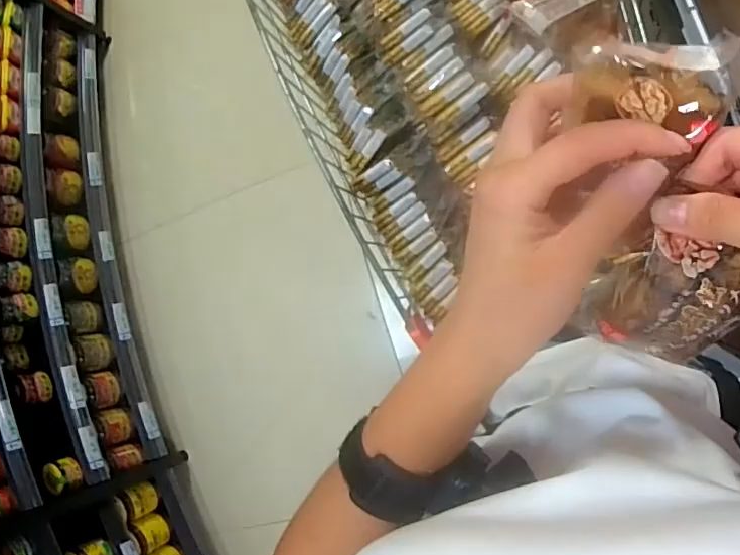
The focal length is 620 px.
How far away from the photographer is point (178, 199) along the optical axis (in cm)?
179.6

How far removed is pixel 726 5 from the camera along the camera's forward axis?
647mm

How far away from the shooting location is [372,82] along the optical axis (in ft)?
2.39

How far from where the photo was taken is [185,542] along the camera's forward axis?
145.1 centimetres

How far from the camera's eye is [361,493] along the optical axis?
29.6cm

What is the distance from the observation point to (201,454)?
160.0 centimetres

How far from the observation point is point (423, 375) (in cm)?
26.5

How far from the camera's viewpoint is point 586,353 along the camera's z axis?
390 millimetres

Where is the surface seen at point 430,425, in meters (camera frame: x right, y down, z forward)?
(0.024, 0.065, 0.268)

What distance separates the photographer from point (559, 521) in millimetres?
235
